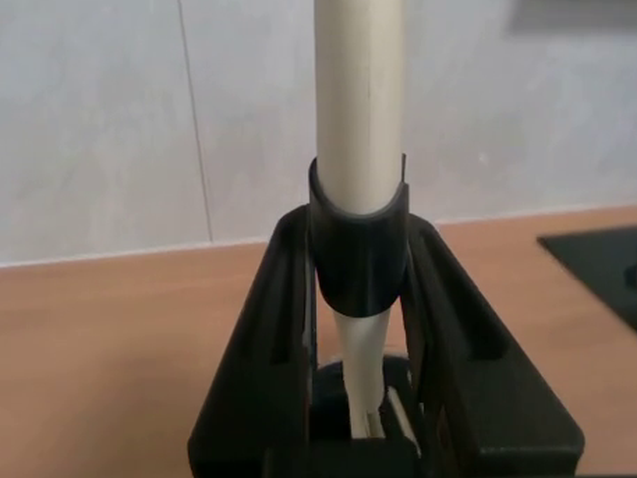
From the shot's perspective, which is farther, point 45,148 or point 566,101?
point 566,101

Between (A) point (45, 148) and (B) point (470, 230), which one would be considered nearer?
(A) point (45, 148)

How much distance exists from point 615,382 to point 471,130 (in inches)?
16.38

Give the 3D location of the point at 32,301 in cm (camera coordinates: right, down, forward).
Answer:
(-35.5, 7.8, 55.5)

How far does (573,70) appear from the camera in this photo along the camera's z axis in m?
0.71

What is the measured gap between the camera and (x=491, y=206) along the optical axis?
83.0cm

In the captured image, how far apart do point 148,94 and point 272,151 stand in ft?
0.60

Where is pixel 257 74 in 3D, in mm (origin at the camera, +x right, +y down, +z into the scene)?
(-82, -217, 601)

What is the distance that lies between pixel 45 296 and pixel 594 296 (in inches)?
29.22

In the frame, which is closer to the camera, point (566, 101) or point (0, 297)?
point (0, 297)

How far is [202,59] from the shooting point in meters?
0.57

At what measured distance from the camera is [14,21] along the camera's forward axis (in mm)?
508

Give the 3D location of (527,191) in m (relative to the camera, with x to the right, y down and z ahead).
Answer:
(0.387, -0.088, 0.834)

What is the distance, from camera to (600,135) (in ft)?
2.63

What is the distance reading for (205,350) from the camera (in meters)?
0.51

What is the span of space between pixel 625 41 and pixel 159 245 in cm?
80.2

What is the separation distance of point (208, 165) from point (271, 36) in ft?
0.65

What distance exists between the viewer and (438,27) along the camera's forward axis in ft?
2.04

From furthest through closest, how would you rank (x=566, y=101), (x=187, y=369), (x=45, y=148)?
1. (x=566, y=101)
2. (x=45, y=148)
3. (x=187, y=369)

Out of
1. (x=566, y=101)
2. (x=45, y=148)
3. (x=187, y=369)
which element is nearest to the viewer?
(x=187, y=369)

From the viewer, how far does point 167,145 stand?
62.8 centimetres

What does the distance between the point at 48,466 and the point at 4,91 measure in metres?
0.43

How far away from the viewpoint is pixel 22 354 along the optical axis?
1.592ft
